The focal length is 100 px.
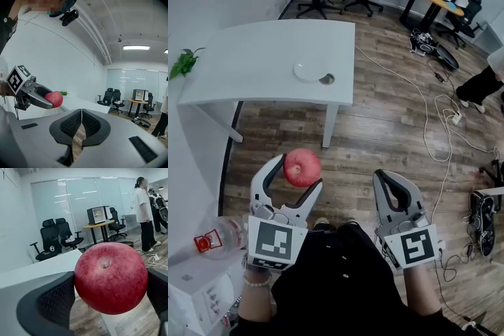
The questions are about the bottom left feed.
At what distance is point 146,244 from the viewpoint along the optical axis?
6.067 feet

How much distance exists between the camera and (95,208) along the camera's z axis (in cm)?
252.5

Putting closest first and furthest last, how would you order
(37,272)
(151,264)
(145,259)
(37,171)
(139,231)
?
(37,272) → (151,264) → (145,259) → (37,171) → (139,231)

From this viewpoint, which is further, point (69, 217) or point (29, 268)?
point (69, 217)

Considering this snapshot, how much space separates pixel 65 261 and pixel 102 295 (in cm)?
80.6

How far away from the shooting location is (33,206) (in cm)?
258.6

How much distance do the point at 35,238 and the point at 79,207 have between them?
1.659 metres

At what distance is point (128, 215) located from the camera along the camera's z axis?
3.162 meters

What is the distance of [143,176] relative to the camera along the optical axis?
329.8cm

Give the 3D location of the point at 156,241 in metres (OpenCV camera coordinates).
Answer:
(1.783, -0.170, 1.975)

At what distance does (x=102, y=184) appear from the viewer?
2.916 metres

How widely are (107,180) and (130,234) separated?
2.310 m

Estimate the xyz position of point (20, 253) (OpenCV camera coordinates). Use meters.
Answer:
(-1.181, 0.084, 1.792)

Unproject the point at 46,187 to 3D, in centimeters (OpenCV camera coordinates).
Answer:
(-122.8, -184.2, 249.1)

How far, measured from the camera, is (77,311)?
1252 millimetres

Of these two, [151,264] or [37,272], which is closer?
[37,272]

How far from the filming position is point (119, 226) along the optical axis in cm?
310.4

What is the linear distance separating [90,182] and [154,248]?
2925 mm

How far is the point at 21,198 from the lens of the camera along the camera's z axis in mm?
2238

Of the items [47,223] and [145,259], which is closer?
[145,259]

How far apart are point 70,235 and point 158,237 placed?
268.0 cm

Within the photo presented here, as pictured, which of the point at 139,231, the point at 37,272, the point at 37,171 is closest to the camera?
the point at 37,272

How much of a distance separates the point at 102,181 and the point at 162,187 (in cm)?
412.3
